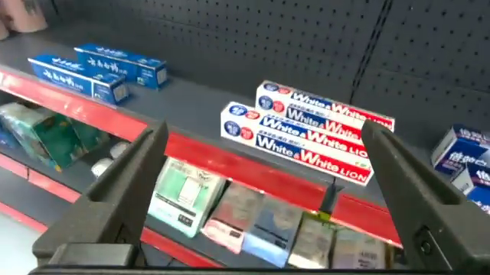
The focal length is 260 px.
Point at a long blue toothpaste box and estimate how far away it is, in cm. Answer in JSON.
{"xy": [269, 237], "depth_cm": 66.0}
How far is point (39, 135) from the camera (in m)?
0.739
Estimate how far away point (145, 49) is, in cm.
64.9
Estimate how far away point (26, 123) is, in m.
0.737
